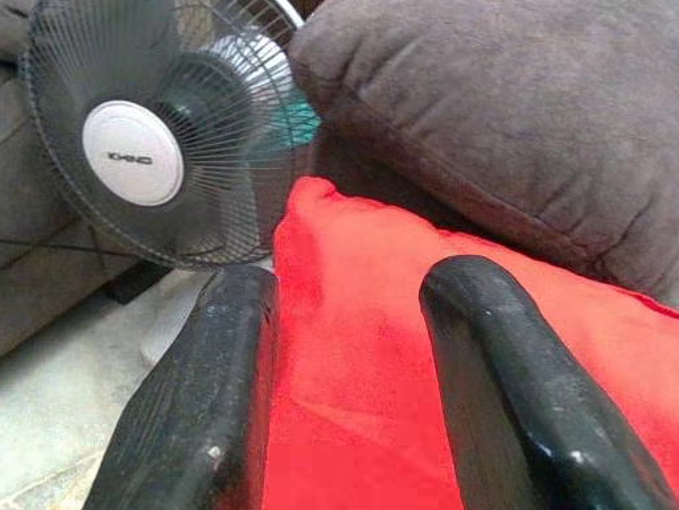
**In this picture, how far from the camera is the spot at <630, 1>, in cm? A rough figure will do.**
33 centimeters.

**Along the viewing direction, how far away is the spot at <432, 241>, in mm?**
282 millimeters.

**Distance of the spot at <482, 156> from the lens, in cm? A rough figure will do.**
28 centimeters.

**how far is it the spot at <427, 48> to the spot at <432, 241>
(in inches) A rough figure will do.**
4 inches.

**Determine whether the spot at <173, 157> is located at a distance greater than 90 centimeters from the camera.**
No.

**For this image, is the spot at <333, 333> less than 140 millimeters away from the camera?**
No.

